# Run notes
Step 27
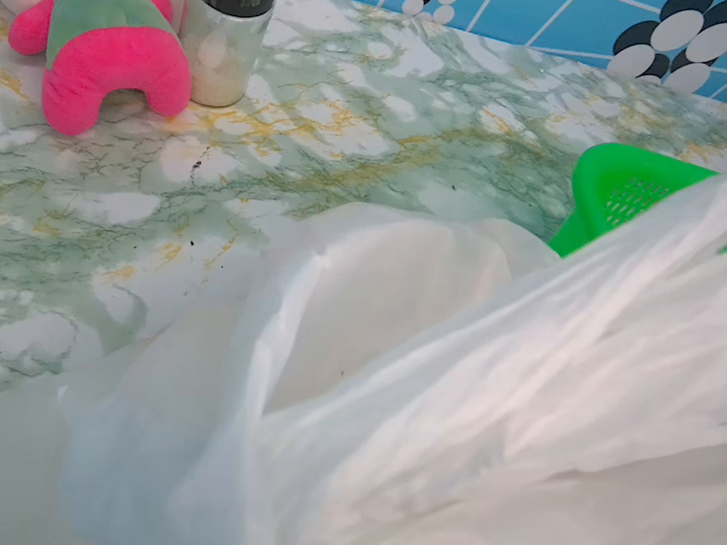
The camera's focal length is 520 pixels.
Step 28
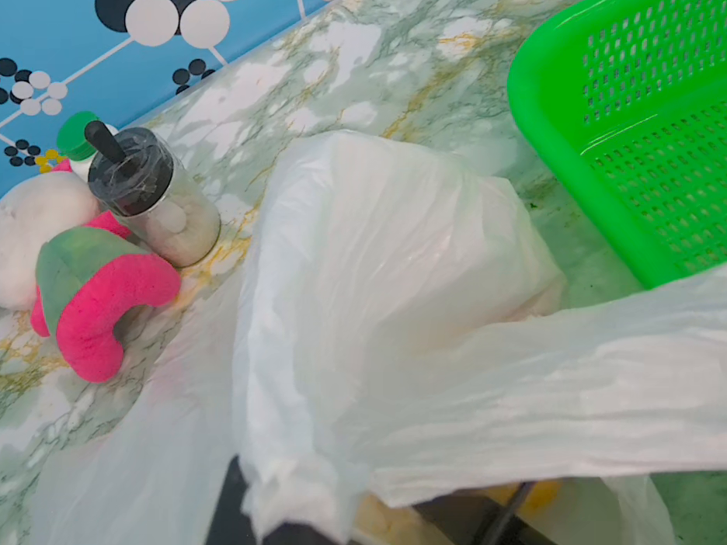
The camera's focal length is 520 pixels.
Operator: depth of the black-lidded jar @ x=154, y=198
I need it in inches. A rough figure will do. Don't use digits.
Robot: Fourteen inches
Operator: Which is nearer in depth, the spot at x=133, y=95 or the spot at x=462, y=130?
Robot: The spot at x=462, y=130
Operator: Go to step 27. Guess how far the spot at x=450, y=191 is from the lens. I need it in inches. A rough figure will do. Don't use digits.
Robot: Eighteen inches
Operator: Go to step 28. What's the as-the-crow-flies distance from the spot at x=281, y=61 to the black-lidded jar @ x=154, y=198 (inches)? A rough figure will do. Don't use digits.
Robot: Nine inches
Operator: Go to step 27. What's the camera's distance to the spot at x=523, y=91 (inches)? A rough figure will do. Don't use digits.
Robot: Twenty-three inches
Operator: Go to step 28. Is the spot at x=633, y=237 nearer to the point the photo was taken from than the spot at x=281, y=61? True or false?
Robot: True
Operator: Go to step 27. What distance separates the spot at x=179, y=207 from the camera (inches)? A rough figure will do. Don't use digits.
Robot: Thirteen inches
